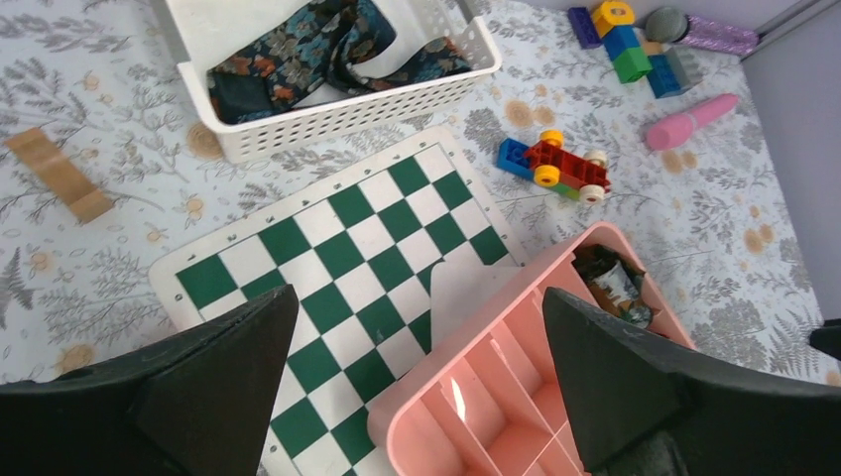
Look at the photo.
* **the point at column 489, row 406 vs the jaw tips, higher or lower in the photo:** lower
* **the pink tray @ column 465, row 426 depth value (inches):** 13.2
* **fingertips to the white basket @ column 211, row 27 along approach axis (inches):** 13.9
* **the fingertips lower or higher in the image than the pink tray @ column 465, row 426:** higher
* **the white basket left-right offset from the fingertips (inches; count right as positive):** -8.2
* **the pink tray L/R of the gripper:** right
